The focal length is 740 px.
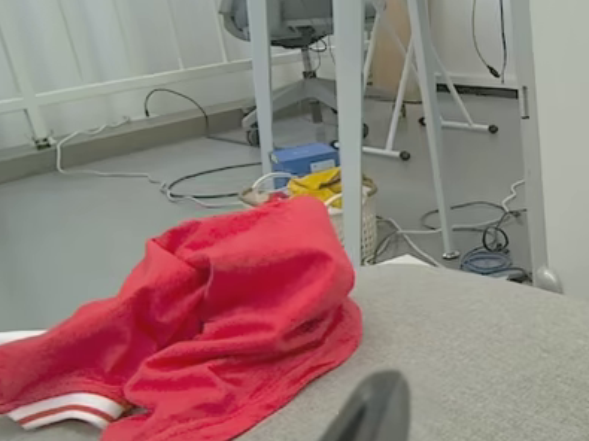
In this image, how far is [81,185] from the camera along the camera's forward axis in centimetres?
295.8

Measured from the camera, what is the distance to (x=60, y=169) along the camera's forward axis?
10.593 ft

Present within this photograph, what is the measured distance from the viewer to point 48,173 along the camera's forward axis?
3260mm

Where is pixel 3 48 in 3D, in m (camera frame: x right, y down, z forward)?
(-1.004, -0.603, 3.176)

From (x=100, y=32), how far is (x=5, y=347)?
2985 millimetres

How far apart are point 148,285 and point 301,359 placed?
0.097 metres

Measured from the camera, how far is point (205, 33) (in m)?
3.475

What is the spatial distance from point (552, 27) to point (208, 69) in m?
2.792

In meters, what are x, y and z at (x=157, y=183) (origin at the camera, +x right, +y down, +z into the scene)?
(-0.438, -0.111, 2.775)

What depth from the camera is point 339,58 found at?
1.296m

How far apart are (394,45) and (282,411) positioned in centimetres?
267.9

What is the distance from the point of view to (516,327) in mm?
465

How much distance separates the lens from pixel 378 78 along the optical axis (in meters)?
3.165

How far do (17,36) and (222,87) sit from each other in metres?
0.775

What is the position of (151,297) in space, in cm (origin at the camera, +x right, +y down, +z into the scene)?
(-8.0, 4.7, 46.9)

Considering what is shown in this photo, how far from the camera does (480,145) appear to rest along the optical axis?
2.601 m

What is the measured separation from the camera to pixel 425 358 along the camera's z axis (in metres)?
0.443

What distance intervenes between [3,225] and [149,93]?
3.353ft
